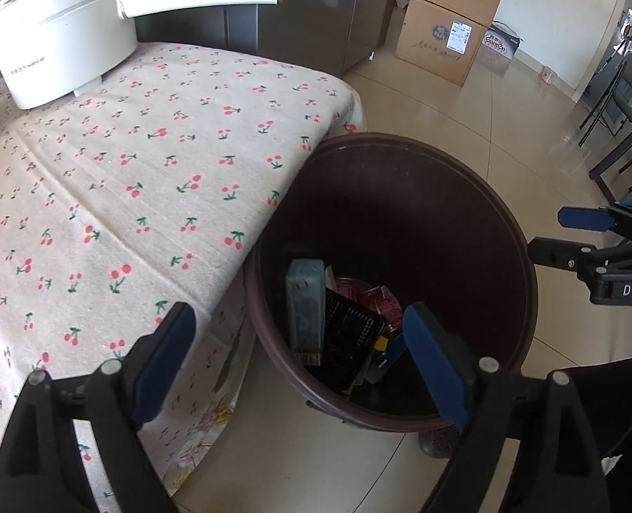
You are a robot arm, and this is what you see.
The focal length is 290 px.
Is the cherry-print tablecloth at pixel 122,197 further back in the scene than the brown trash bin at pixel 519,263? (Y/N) N
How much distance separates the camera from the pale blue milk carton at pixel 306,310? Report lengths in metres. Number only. 0.347
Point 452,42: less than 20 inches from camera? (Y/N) N
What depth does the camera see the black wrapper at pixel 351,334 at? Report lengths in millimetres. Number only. 369
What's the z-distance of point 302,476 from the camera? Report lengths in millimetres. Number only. 351
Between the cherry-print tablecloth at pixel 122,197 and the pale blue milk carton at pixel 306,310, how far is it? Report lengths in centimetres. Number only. 24.4
